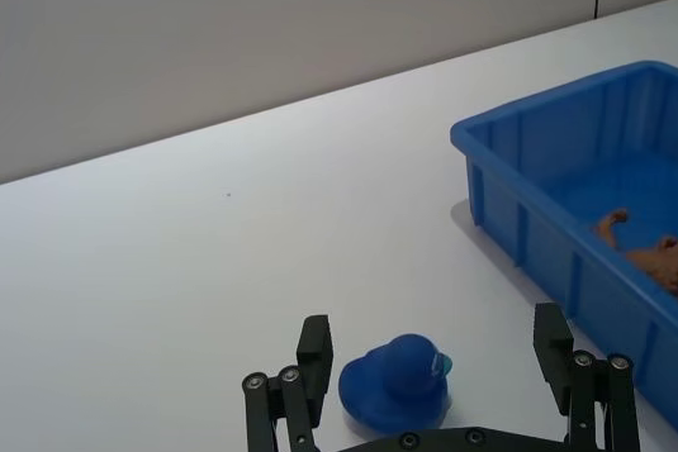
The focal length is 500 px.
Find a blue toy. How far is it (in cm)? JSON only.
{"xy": [396, 381], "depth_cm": 21.8}
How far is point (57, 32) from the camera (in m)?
0.44
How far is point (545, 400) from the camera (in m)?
0.24
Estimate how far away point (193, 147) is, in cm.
48.5
